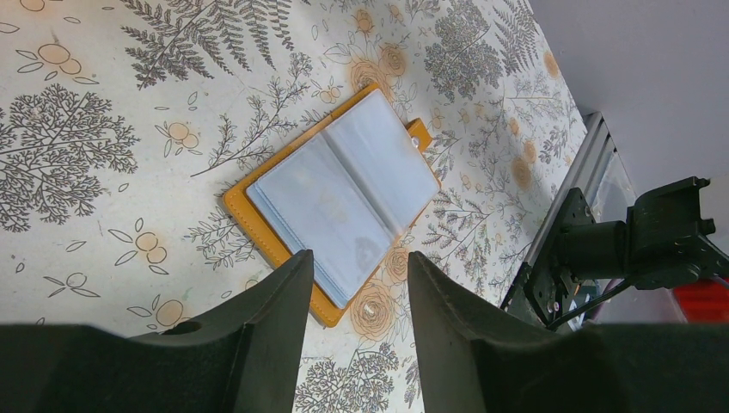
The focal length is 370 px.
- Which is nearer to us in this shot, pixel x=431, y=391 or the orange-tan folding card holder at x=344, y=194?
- Pixel x=431, y=391.
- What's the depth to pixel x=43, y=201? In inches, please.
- 6.2 inches.
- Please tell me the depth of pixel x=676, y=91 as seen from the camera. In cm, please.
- 53.6 centimeters.
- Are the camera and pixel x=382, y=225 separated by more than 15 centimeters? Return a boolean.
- True
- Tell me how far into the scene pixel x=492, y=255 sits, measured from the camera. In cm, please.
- 35.4 centimeters.
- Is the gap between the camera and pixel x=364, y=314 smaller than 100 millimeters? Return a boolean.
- False
